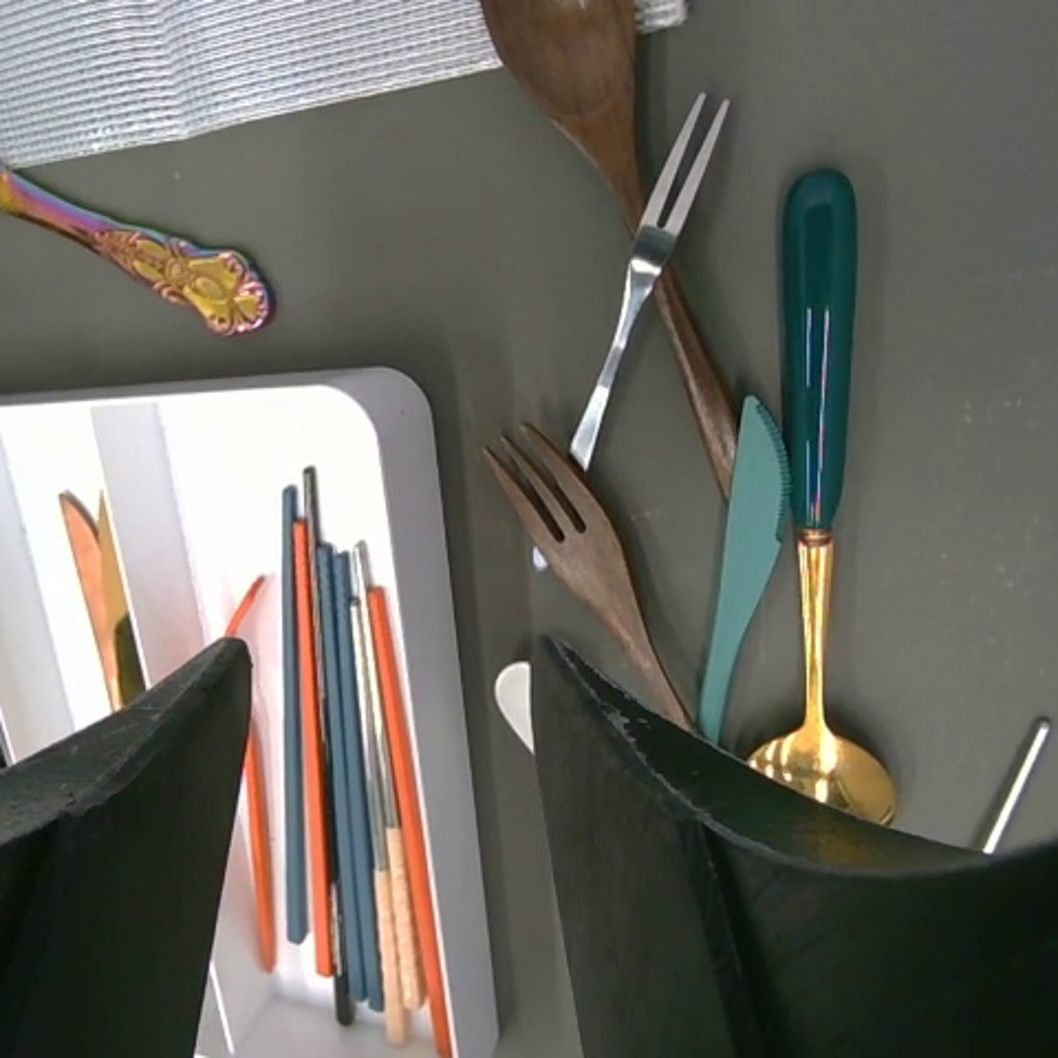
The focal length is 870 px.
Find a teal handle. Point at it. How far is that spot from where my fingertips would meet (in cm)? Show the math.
Where the fingertips would meet: at (388, 653), depth ≈ 14.9 cm
Teal handle: at (818, 214), depth ≈ 19.4 cm
Forward = object depth − fingertip depth = 19.4 − 14.9 = 4.5 cm
Right of the fingertips ≈ 9.6 cm
Down from the fingertips ≈ -9.3 cm
Total distance = √(forward² + right² + down²) = √(4.5² + 9.6² + (-9.3)²) = 14.1 cm
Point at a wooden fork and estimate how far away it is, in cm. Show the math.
Pixel: (569, 527)
Edges: (577, 597), (627, 564)
Apparent size = √((627 − 577)² + (597 − 564)²) = 60 px
Actual size ≈ 1.8 cm
Depth = focal length × actual size / apparent size = 870 × 1.8 / 60 = 26.1 cm
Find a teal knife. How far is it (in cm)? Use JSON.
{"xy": [759, 472], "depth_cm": 21.5}
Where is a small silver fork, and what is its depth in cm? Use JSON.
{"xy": [657, 236], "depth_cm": 20.9}
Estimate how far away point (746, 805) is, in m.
0.08
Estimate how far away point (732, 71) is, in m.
0.20
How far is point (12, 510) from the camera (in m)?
0.34
